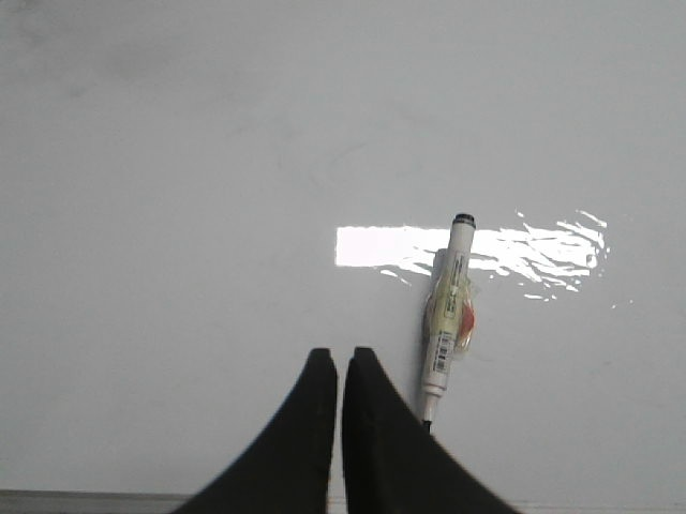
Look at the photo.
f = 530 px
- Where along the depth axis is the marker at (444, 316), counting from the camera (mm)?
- 315 mm
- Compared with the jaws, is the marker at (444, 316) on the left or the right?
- Right
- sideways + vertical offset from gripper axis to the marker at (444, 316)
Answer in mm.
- Right by 63 mm, then down by 83 mm
